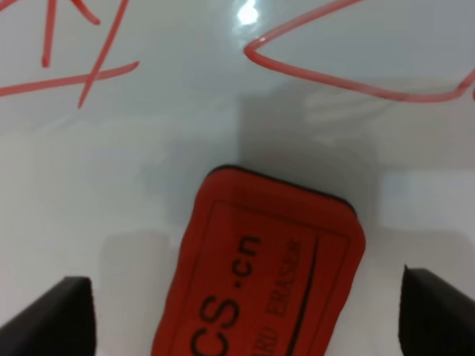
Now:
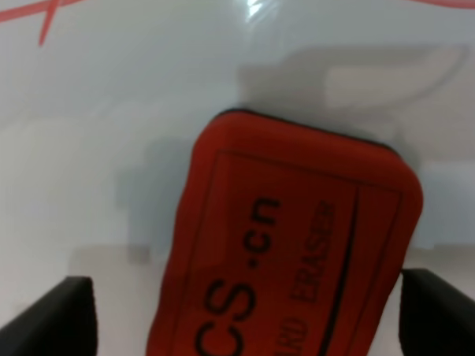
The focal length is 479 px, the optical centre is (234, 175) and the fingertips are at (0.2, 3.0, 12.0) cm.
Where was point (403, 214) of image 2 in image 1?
[350, 252]
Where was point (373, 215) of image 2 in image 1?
[327, 251]
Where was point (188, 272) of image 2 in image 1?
[188, 289]
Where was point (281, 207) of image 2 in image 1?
[261, 243]
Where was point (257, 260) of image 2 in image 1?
[241, 282]
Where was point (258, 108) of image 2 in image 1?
[246, 163]
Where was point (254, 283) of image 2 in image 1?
[238, 299]
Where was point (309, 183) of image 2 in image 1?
[280, 224]
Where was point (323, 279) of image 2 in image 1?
[290, 298]
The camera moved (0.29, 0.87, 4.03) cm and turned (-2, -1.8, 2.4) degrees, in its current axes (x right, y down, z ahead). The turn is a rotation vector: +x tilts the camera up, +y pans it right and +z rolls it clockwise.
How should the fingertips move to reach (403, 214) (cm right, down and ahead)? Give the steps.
Same point in image 1: (350, 252)
Lens distortion: small
Without the rotation = (350, 252) rotated by (2, 1.8, -2.4) degrees = (368, 230)
Shift in x = 368 - 403 = -35 px
Pixels from centre = 368 - 234 = 134 px
Depth = (focal length * move right - pixels from centre * move ahead) / shift = (479 * 0.29 - 134 * 4.03) / (-35) = (138.91 - 540.02) / (-35) = -401.11 / (-35) = 11.5 cm
Right of the camera = (x - centre x) * depth / focal length = (403 - 234) * 11.5 / 479 = 4.1 cm
Down from the camera = (y - centre y) * depth / focal length = (214 - 175) * 11.5 / 479 = 0.9 cm
From the fingertips = (right, down, depth) - fingertips = (4.1, 0.9, 11.5) - (0.2, 3.0, 12.0) = (3.9, -2.1, -0.5) cm
Would the fingertips close on that exact spot? no
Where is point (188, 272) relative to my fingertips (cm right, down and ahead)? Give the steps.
Same point in image 1: (188, 289)
Lens distortion: small
Without the rotation = (188, 289) rotated by (2, 1.8, -2.4) degrees = (208, 273)
Shift in x = 208 - 188 = 20 px
Pixels from centre = 208 - 234 = -26 px
Depth = (focal length * move right - pixels from centre * move ahead) / shift = (479 * 0.29 - (-26) * 4.03) / 20 = (138.91 - (-104.78)) / 20 = 243.69 / 20 = 12.2 cm
Right of the camera = (x - centre x) * depth / focal length = (188 - 234) * 12.2 / 479 = -1.2 cm
Down from the camera = (y - centre y) * depth / focal length = (272 - 175) * 12.2 / 479 = 2.5 cm
From the fingertips = (right, down, depth) - fingertips = (-1.2, 2.5, 12.2) - (0.2, 3.0, 12.0) = (-1.4, -0.5, 0.2) cm
Would the fingertips close on that exact spot? yes
